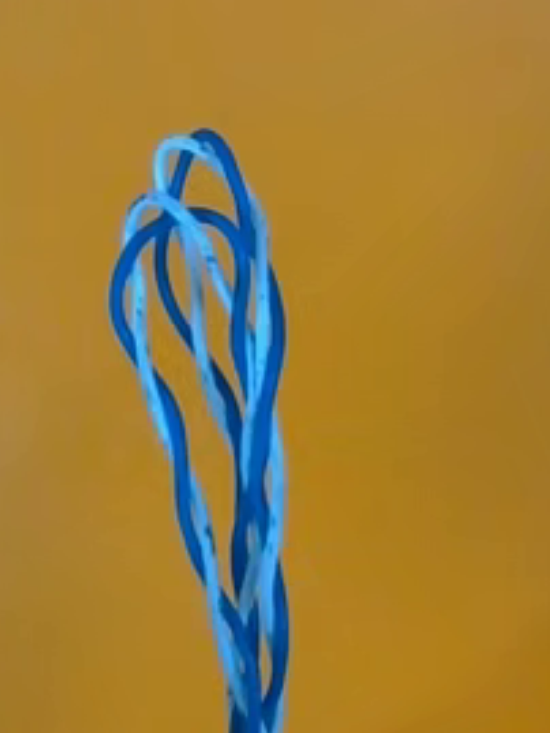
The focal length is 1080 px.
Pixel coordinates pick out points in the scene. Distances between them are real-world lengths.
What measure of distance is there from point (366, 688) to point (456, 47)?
0.381 feet

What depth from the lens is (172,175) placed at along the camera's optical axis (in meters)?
0.182

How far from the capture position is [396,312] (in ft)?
0.621

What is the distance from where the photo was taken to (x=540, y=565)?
20.0cm

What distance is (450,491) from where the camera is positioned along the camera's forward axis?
196mm

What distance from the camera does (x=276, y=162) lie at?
0.602 ft

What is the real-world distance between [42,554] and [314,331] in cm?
6.4

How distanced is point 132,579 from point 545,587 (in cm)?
7.8

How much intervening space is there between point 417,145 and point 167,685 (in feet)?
0.355

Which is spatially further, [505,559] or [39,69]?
[505,559]

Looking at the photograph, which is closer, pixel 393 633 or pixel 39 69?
pixel 39 69

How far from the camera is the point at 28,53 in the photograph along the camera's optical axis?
0.585ft

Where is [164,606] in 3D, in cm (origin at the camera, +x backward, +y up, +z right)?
(-19.8, -4.5, -2.1)

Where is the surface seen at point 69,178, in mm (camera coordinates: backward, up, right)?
(-182, 31, -34)

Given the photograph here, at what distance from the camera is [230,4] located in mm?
178

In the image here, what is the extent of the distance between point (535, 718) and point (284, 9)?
5.42 inches

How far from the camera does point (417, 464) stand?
19.5cm

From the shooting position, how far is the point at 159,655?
200mm

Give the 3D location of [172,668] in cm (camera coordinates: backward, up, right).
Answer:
(-20.1, -5.8, -2.0)

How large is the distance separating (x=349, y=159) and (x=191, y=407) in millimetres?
50
